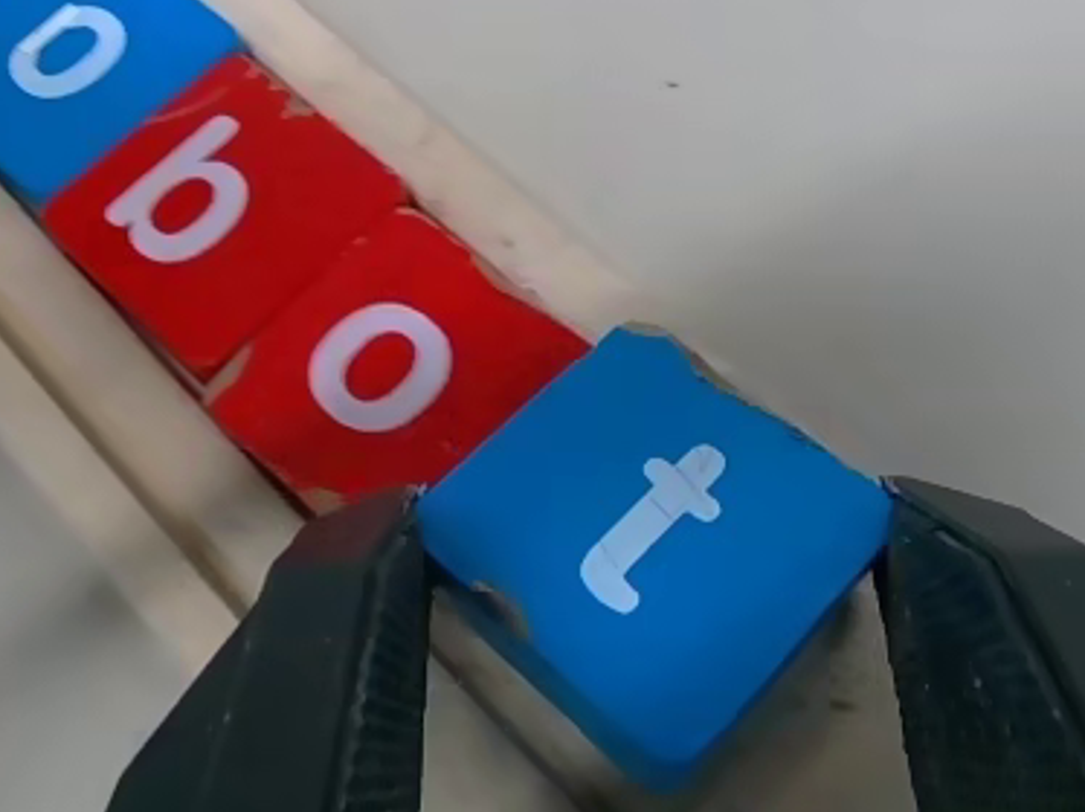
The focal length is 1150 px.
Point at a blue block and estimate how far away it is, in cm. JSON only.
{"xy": [651, 523], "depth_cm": 9.6}
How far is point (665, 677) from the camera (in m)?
0.090
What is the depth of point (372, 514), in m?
0.097
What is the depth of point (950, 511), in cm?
9.2
